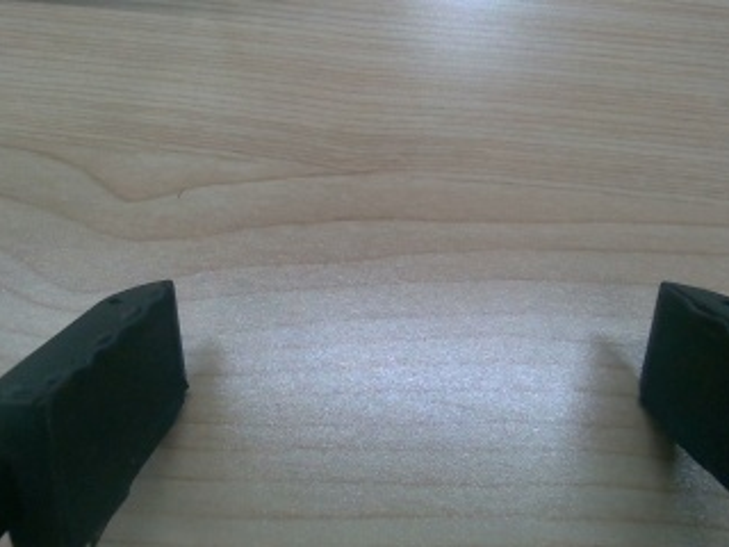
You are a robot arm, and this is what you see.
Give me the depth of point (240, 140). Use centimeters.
12.8 centimeters or so.
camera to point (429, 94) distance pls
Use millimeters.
Approximately 134 millimeters.
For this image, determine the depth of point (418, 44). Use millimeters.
Approximately 143 millimeters.
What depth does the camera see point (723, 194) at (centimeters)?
Somewhere near 11.8 centimeters.
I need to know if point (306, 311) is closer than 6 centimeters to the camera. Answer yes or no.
no
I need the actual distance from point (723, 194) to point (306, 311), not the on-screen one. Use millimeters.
It's about 104 millimeters.
